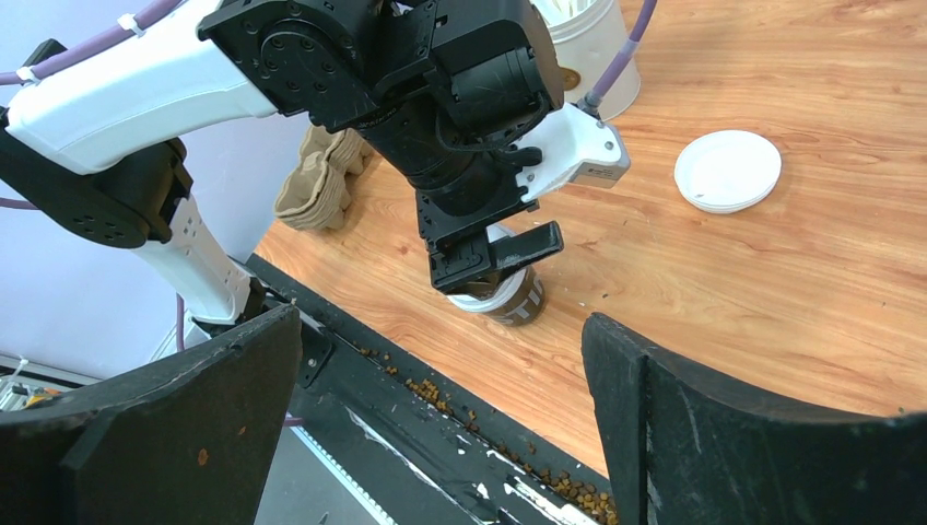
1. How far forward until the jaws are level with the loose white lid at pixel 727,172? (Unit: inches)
around 11.0 in
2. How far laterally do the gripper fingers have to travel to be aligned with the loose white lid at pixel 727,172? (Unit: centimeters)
26.9 cm right
